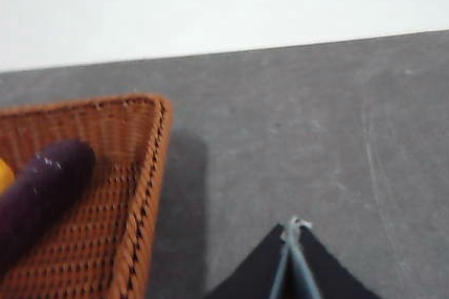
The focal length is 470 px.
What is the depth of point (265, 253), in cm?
10.7
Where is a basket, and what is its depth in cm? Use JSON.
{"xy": [85, 272], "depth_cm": 30.2}
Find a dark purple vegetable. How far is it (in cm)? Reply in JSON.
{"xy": [54, 178], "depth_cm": 33.7}
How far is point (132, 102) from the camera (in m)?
0.416
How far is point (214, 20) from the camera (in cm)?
70.3
